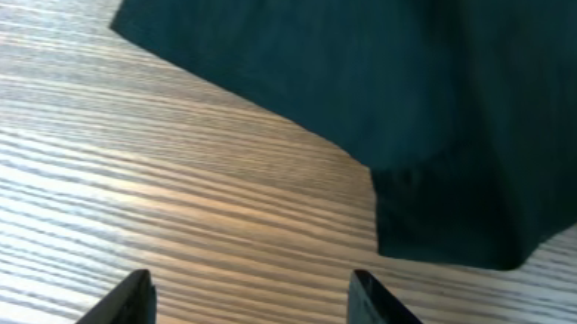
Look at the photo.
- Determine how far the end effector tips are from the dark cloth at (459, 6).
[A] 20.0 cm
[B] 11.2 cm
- A
